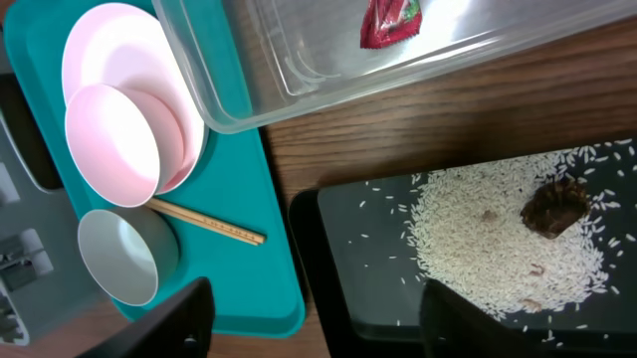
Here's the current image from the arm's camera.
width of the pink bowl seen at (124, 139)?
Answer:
about 12.0 cm
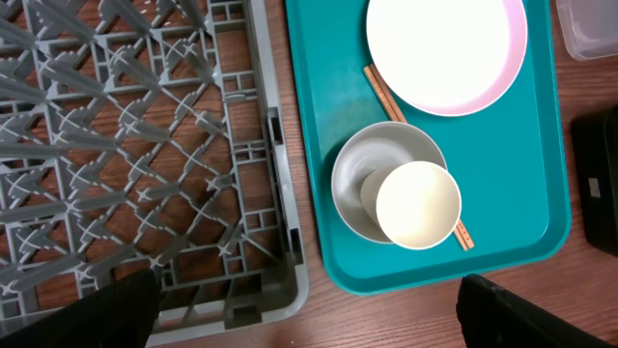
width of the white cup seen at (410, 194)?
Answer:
about 8.0 cm
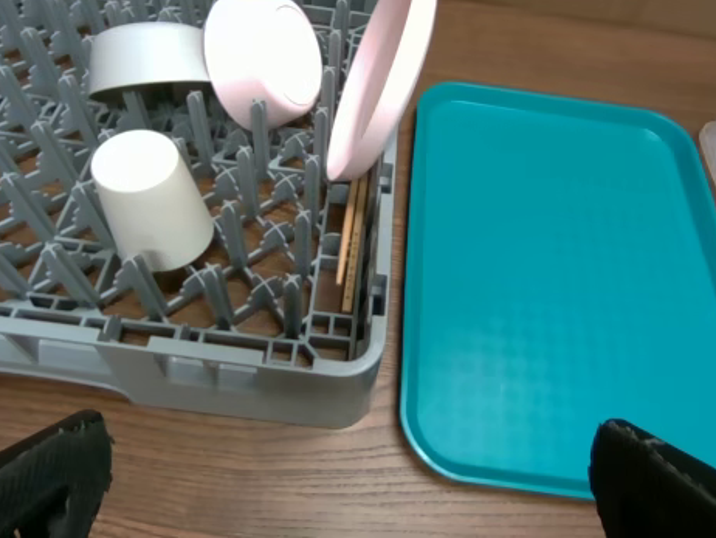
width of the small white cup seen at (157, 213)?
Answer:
about 6.4 cm
